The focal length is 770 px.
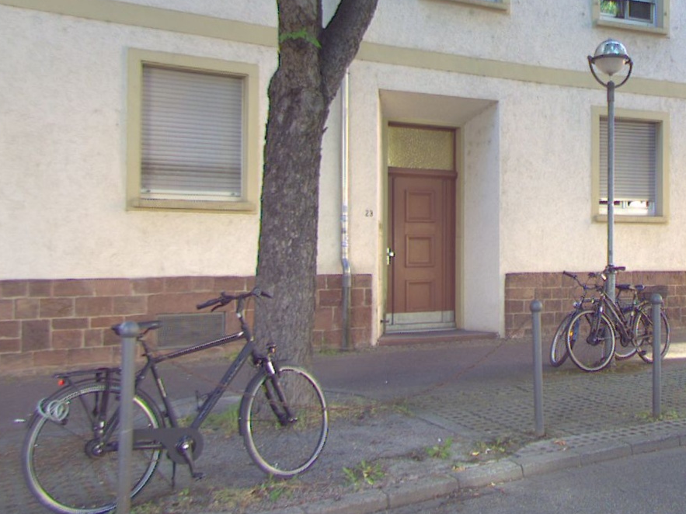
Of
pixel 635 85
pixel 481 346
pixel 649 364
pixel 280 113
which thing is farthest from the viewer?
pixel 635 85

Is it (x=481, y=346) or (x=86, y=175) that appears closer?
(x=86, y=175)

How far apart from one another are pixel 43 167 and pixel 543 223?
6.65 meters

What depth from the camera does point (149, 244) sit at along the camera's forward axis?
374 inches

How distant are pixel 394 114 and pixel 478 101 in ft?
4.11

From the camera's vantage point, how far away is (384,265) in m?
11.2

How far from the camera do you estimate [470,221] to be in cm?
1157

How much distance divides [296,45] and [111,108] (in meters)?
3.89

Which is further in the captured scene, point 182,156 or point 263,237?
point 182,156

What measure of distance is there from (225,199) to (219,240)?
49 cm

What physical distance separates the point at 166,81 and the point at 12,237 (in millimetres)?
2404

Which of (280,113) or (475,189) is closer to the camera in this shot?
(280,113)

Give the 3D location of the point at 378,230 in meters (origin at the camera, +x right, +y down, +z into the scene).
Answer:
(0.51, -0.34, 10.63)

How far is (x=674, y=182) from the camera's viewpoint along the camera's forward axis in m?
12.0

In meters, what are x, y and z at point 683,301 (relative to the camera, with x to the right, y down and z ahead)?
(5.58, 0.72, 11.98)

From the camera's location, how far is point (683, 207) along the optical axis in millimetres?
12048

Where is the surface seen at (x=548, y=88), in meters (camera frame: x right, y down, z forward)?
(3.14, -2.48, 11.40)

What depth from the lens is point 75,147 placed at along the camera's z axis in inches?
360

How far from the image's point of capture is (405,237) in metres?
11.5

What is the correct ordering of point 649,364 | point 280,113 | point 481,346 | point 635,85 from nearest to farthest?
point 280,113, point 649,364, point 481,346, point 635,85

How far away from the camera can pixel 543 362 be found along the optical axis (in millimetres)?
8941

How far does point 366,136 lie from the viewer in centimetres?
1053

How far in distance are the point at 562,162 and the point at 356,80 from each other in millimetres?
3452
